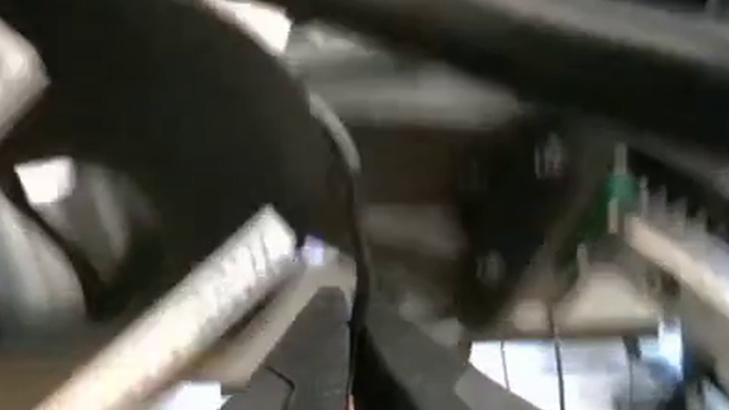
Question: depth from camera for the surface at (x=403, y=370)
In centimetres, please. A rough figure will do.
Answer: 8 centimetres

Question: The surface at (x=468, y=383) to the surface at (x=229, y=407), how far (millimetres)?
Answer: 28 millimetres

